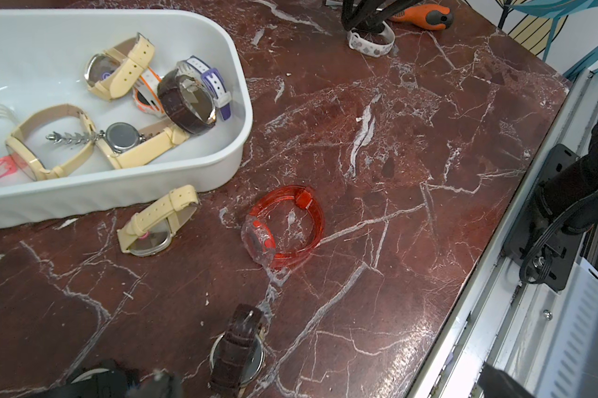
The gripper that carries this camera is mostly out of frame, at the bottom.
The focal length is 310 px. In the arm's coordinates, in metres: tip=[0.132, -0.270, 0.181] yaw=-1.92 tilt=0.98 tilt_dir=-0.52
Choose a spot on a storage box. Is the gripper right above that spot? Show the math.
Storage box: pixel (76, 199)
Spot straight below the gripper: (274, 385)
Offset right in the picture: about -0.162 m
Offset up in the picture: about 0.117 m
Picture right, in the arm's axes = (cos(yaw), sin(yaw)) = (cos(-1.92), sin(-1.92)) = (-0.342, -0.940)
Picture up, in the arm's axes = (-sin(yaw), cos(yaw)) = (0.940, -0.342)
Move = offset right * picture right + offset up * picture up = -0.162 * (-0.342, -0.940) + 0.117 * (0.940, -0.342) = (0.165, 0.112) m
Target = tip + move = (0.132, -0.270) + (0.165, 0.112) = (0.297, -0.158) m
Length of the move = sqrt(0.165^2 + 0.112^2) = 0.199 m
Lined up (within 0.02 m)? 0.199 >= 0.02, so no
